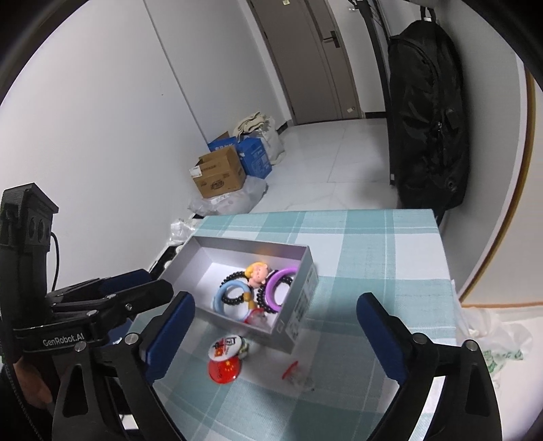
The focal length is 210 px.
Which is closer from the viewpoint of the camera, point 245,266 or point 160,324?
point 160,324

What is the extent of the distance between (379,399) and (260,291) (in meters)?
0.183

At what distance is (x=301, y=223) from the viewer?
337 millimetres

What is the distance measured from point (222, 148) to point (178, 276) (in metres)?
1.202

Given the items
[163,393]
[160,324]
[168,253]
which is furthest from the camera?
[168,253]

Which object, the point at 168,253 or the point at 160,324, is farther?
the point at 168,253

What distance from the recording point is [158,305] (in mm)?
126

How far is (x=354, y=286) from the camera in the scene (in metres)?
0.222

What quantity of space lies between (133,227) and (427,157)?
46.43 inches

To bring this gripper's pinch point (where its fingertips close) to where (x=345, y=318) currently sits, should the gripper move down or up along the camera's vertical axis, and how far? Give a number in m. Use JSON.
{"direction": "down", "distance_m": 0.051}

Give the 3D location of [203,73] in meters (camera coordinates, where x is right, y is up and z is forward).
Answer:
(-0.538, 1.182, 1.122)

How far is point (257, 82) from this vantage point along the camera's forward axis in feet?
5.704

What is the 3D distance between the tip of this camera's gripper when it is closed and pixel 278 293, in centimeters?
12.3

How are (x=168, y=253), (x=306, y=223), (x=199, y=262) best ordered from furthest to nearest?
1. (x=168, y=253)
2. (x=306, y=223)
3. (x=199, y=262)

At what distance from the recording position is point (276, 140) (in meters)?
1.548

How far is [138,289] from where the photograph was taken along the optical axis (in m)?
0.115

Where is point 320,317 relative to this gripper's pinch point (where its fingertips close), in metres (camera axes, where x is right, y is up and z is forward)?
(0.046, -0.052, 0.081)

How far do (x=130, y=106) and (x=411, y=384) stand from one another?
1286 millimetres

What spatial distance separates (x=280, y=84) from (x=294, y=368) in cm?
262.0

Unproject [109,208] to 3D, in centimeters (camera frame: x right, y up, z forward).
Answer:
(-79.8, 12.8, 75.4)

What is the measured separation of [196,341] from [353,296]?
0.199 m

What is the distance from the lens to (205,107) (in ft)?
3.971

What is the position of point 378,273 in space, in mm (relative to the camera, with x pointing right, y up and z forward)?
(119, -46, 222)

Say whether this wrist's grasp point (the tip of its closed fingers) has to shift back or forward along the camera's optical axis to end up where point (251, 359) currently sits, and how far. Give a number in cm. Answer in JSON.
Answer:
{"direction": "forward", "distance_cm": 6.5}

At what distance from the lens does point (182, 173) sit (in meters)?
1.135

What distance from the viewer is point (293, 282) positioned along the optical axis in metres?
0.180
